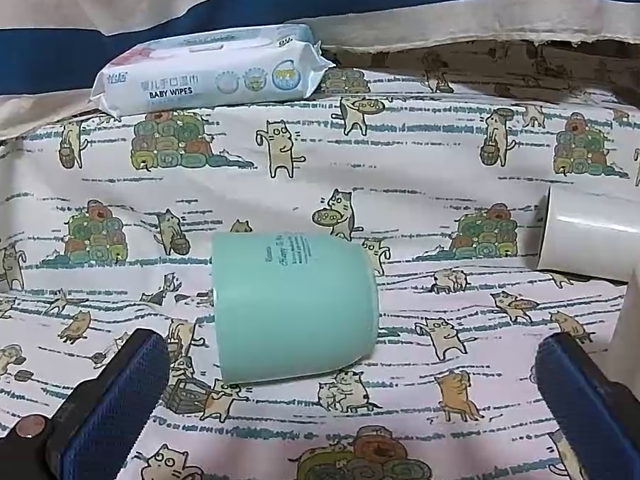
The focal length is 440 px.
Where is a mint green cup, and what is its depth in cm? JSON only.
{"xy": [294, 298], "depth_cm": 22.0}
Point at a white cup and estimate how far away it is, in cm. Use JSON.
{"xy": [593, 234], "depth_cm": 33.9}
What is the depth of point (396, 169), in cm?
38.5
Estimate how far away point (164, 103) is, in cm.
35.1
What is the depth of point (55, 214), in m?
0.369
